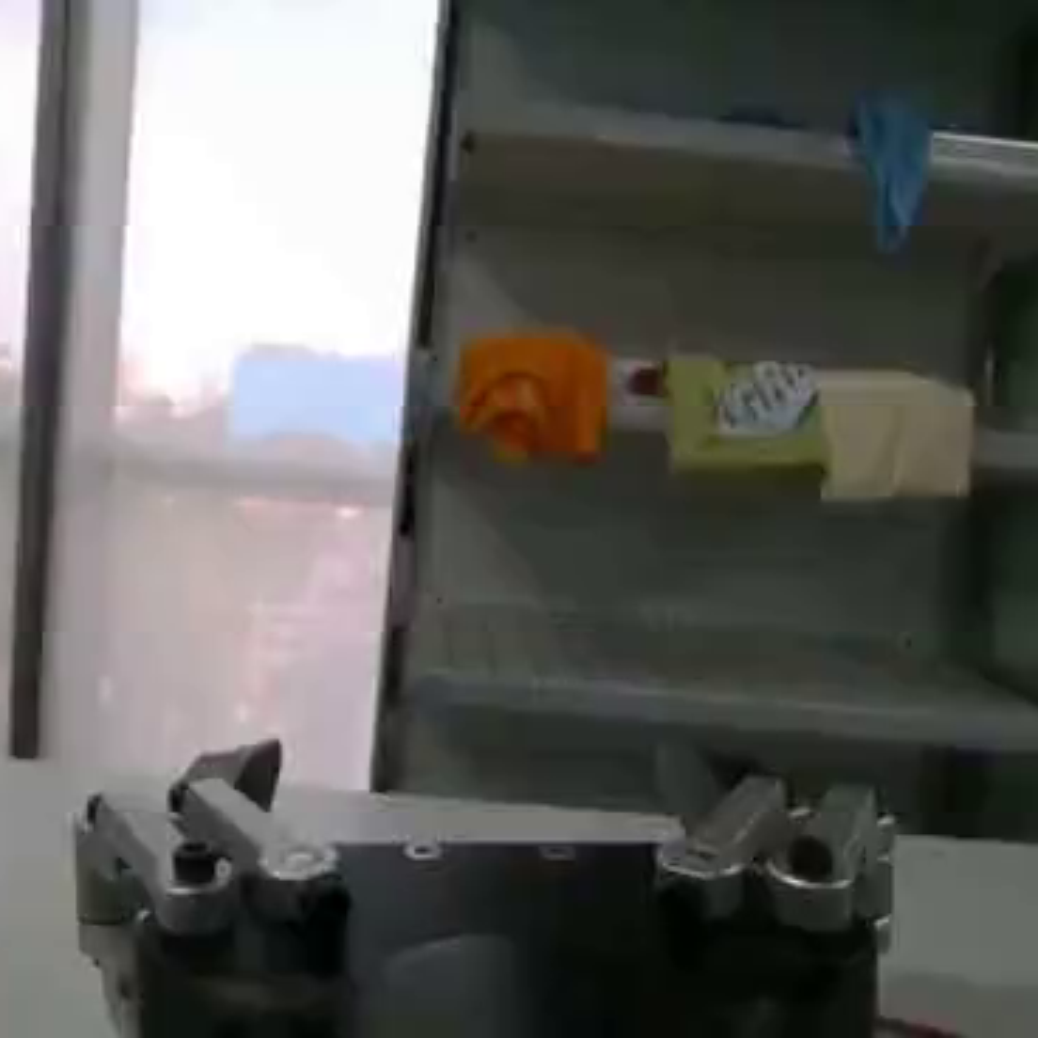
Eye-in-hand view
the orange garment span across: 186 mm.
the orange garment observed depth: 1120 mm.
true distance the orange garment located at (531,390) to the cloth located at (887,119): 558 mm.
